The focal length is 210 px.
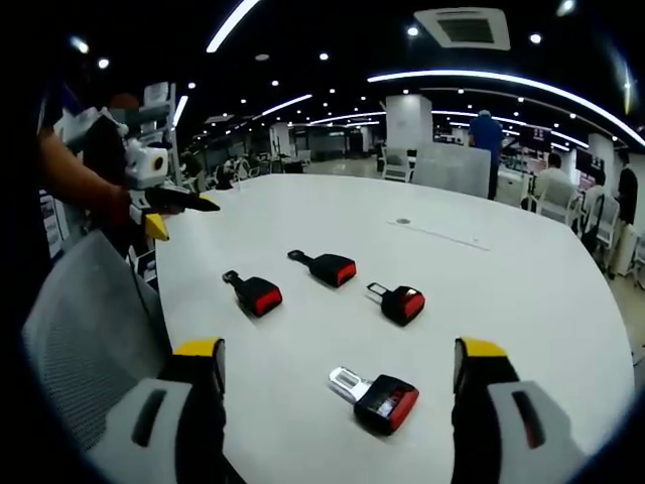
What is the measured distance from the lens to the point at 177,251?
48.9cm

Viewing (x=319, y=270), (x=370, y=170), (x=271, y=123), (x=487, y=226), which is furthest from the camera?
(x=271, y=123)

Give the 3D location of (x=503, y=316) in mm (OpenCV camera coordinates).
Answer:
(259, 104, 224)

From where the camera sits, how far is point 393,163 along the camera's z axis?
279.4 cm

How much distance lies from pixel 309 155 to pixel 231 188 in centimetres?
498.5

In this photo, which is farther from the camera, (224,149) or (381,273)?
(224,149)

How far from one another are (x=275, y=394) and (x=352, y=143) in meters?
6.58

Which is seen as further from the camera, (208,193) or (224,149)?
(224,149)

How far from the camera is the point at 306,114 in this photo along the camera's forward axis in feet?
18.62

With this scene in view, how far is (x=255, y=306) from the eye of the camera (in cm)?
26.8

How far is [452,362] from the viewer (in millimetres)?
185

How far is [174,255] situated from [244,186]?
1.03 m

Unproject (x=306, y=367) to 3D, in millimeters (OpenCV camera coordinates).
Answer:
(-25, 133, 205)

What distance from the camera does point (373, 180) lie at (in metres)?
1.17

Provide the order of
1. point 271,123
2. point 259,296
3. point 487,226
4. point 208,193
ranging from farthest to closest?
point 271,123 > point 208,193 > point 487,226 > point 259,296

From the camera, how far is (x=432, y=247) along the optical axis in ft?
1.41

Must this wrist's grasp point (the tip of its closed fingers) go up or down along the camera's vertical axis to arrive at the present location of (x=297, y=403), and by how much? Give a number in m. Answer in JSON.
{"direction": "down", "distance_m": 0.093}

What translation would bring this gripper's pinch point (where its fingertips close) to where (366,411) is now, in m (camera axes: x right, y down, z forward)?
(0.026, 0.073, 0.007)

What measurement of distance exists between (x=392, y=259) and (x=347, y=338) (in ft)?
0.67

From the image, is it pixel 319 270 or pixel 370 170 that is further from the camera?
pixel 370 170

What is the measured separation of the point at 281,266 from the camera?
15.64 inches

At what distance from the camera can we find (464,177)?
90.1cm

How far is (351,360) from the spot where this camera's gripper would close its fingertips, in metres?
0.11

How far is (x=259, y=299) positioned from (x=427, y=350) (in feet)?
0.74

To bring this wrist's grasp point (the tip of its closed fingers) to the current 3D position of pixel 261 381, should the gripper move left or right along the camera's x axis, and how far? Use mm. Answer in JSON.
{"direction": "left", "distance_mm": 77}

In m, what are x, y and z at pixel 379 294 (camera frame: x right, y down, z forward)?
(0.072, 0.070, 0.295)

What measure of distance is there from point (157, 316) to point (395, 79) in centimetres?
571.0
